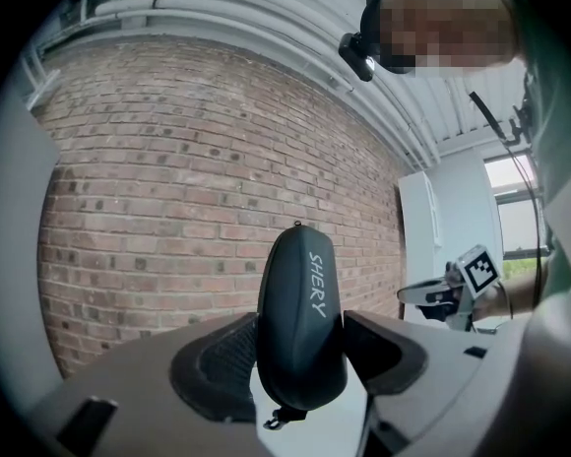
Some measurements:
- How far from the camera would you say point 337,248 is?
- ~73.6 centimeters.
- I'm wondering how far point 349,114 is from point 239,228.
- ~133.7 centimeters.
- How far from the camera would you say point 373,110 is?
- ~111.5 centimeters.
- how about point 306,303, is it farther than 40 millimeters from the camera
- Yes.
